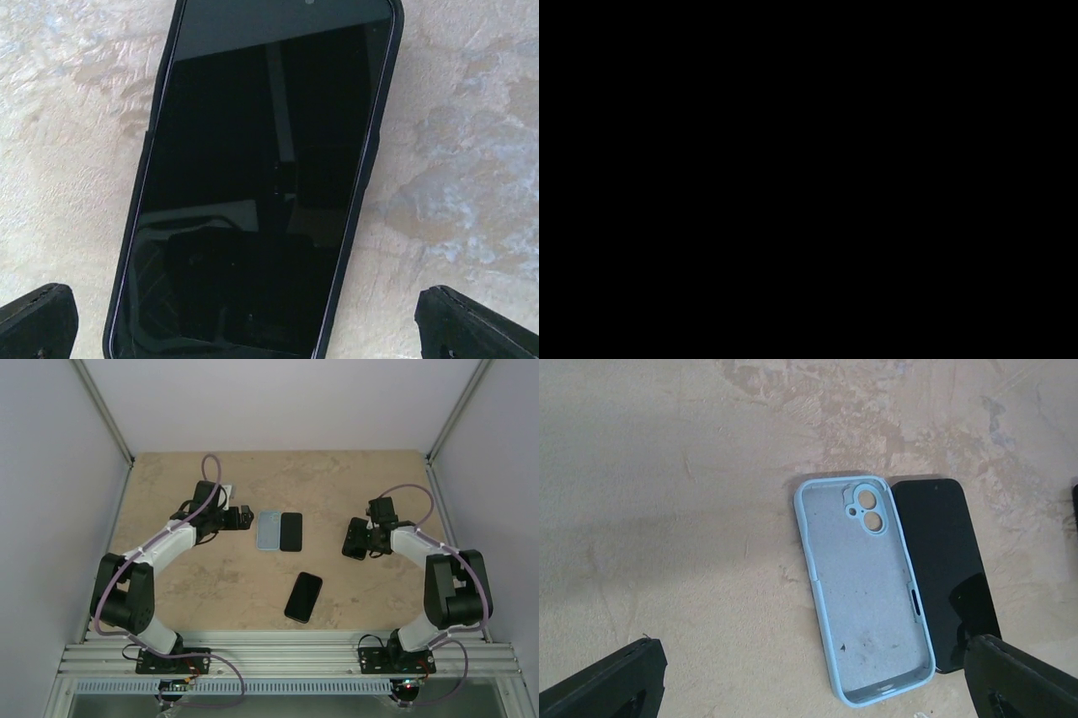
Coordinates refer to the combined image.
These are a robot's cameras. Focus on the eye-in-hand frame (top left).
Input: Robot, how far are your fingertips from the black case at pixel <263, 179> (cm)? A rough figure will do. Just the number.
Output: 4
